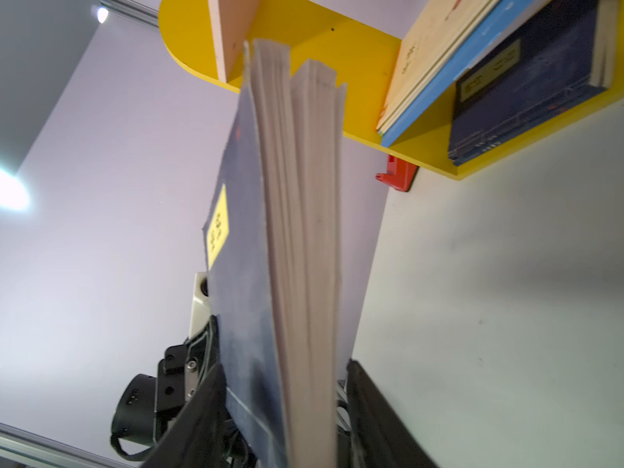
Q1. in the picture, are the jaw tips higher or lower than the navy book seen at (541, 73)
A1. Lower

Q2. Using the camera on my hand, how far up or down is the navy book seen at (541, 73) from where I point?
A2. 10.1 cm up

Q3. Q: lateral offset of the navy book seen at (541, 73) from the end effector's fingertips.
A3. 29.0 cm right

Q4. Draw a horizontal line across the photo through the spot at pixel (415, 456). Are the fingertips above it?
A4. Yes

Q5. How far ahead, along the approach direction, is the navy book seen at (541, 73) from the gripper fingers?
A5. Roughly 27.7 cm

